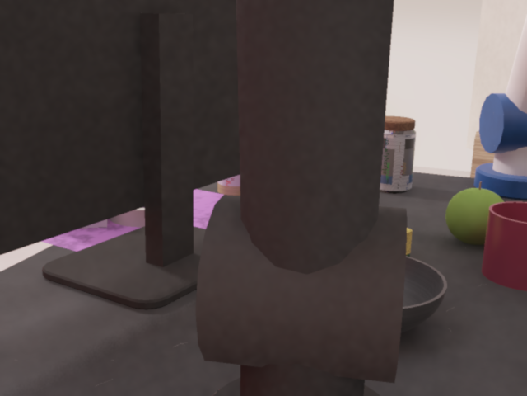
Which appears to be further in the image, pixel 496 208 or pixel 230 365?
pixel 496 208

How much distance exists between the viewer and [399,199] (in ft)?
3.524

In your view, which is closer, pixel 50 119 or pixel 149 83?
pixel 50 119

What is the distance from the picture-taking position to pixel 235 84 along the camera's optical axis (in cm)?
84.7

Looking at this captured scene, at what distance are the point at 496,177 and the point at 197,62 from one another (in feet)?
1.881

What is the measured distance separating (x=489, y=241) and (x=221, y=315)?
1.567ft

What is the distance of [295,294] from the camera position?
35.6 cm

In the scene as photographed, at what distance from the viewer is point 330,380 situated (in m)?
0.382

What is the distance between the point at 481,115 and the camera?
1150 mm

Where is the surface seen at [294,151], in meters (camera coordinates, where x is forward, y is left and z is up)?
(0.329, -0.015, 0.023)

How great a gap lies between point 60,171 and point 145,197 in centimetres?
12.3

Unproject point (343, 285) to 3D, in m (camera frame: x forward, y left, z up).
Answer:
(0.352, -0.042, -0.046)

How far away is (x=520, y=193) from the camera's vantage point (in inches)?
42.60

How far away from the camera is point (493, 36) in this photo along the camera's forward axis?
561.2cm

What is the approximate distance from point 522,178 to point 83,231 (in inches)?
27.14

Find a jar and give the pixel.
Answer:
[398,154]

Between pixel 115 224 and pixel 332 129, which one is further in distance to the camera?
pixel 115 224

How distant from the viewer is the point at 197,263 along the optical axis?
75.3 centimetres
